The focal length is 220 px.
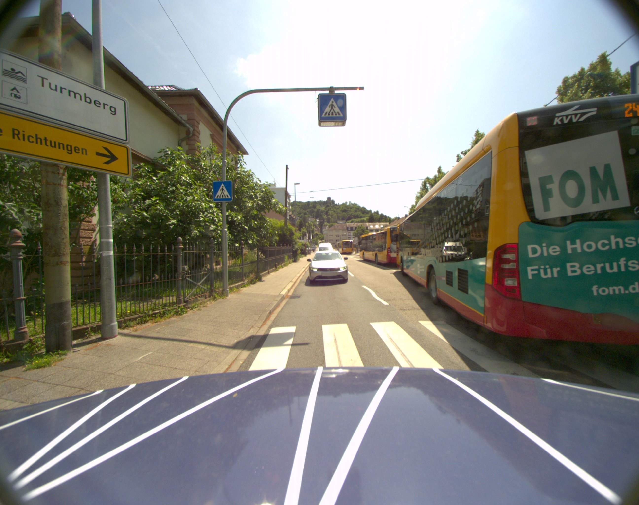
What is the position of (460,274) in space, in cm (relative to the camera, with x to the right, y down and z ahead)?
(238, 34, 383)

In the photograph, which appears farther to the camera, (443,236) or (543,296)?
(443,236)

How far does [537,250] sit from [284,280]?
989 cm

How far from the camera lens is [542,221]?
8.15 ft

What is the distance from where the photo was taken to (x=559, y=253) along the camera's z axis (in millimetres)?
2453

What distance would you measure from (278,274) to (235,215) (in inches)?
202

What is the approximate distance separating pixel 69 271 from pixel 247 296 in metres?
4.89

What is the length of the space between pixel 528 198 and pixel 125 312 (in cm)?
722

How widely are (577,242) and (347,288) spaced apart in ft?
22.9

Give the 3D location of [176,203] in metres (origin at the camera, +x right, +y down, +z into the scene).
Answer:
(-5.29, -1.87, 8.21)

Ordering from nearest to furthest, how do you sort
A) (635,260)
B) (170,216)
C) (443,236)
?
(635,260) → (443,236) → (170,216)

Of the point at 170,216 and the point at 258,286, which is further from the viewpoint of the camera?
the point at 258,286

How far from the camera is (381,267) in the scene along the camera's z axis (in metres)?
17.3

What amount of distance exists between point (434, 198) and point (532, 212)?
3.26 m

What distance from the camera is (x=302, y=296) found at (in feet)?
27.2

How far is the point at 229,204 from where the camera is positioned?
643cm

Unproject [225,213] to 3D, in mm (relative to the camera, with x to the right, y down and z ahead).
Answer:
(-3919, -1686, 9224)

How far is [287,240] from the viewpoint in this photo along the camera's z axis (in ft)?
76.1

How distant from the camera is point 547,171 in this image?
8.04 ft

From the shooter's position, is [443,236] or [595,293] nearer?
[595,293]

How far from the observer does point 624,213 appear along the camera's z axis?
7.57 feet

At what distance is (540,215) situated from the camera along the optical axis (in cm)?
248

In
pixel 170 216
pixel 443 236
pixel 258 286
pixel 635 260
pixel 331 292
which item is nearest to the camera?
pixel 635 260
